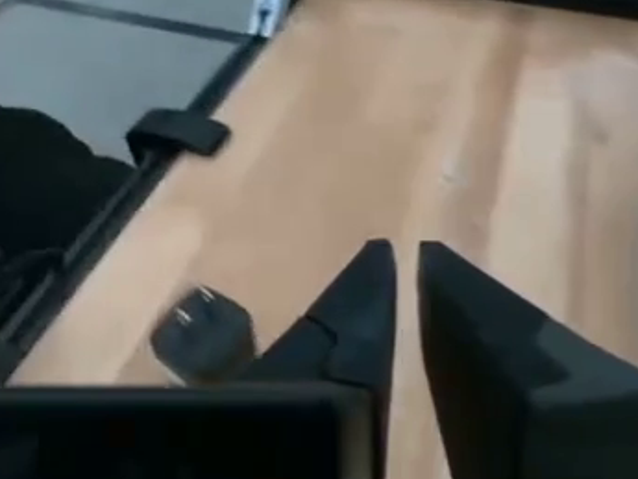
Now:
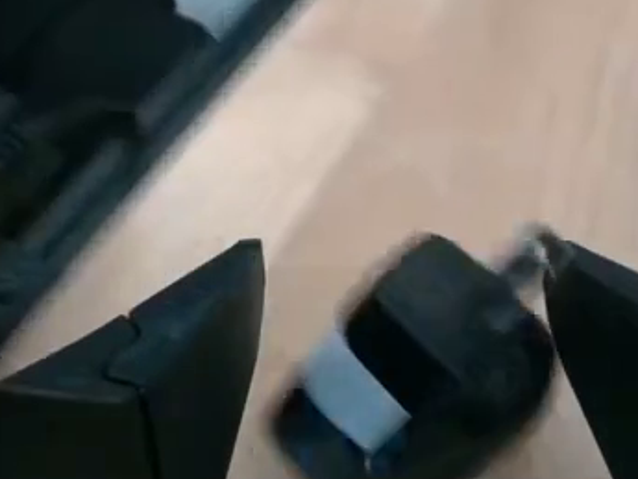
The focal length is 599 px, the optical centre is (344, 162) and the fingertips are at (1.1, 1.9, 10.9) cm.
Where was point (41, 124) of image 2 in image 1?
[13, 266]
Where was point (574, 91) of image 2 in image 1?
[319, 221]
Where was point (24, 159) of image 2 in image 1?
[4, 287]
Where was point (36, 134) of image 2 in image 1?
[10, 272]
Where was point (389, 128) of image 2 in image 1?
[216, 251]
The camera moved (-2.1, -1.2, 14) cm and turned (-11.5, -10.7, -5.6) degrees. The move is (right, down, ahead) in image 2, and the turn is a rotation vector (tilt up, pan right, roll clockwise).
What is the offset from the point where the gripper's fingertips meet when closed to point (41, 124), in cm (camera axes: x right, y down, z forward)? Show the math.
Same point in image 1: (13, 266)
Lens distortion: small
Without the rotation = (13, 266) rotated by (11.5, 10.7, 5.6) degrees = (147, 117)
Disparity in x = 147 - 41 = 106 px
Pixels from centre = 147 - 344 = -197 px
Depth = (focal length * move right - pixels from centre * move ahead) / disparity = (599 * (-2.1) - (-197) * 14) / 106 = (-1257.9 - (-2758)) / 106 = 1500.1 / 106 = 14.2 cm
Right of the camera = (x - centre x) * depth / focal length = (41 - 344) * 14.2 / 599 = -7.2 cm
Down from the camera = (y - centre y) * depth / focal length = (124 - 162) * 14.2 / 599 = -0.9 cm
From the fingertips = (right, down, depth) - fingertips = (-7.2, -0.9, 14.2) - (1.1, 1.9, 10.9) = (-8.3, -2.8, 3.3) cm
Between the fingers? no
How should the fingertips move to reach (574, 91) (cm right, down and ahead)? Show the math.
Same point in image 1: (319, 221)
Lens distortion: small
Without the rotation = (319, 221) rotated by (11.5, 10.7, 5.6) degrees = (432, 103)
Disparity in x = 432 - 574 = -142 px
Pixels from centre = 432 - 344 = 88 px
Depth = (focal length * move right - pixels from centre * move ahead) / disparity = (599 * (-2.1) - 88 * 14) / (-142) = (-1257.9 - 1232) / (-142) = -2489.9 / (-142) = 17.5 cm
Right of the camera = (x - centre x) * depth / focal length = (574 - 344) * 17.5 / 599 = 6.7 cm
Down from the camera = (y - centre y) * depth / focal length = (91 - 162) * 17.5 / 599 = -2.1 cm
From the fingertips = (right, down, depth) - fingertips = (6.7, -2.1, 17.5) - (1.1, 1.9, 10.9) = (5.6, -4.0, 6.6) cm
Between the fingers? no
